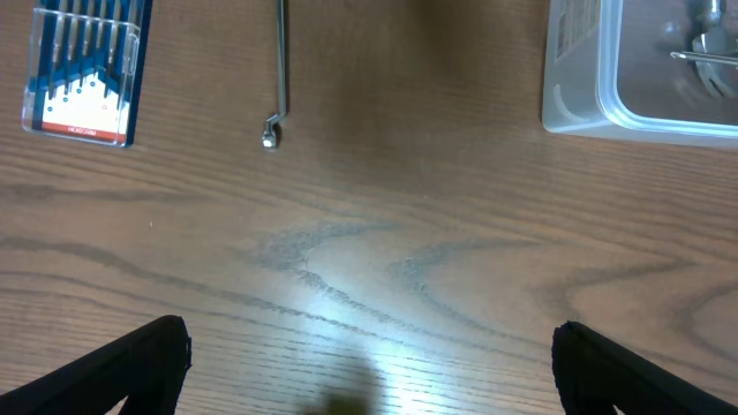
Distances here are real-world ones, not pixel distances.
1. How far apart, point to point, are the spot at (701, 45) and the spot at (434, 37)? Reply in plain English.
The distance is about 0.191 m.
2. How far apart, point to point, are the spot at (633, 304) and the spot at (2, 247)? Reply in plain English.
The distance is about 0.474 m.
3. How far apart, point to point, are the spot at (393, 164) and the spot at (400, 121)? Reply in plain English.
The distance is about 0.031 m.
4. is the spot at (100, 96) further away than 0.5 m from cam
No
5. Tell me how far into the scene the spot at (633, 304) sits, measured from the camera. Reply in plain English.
About 0.275 m from the camera.
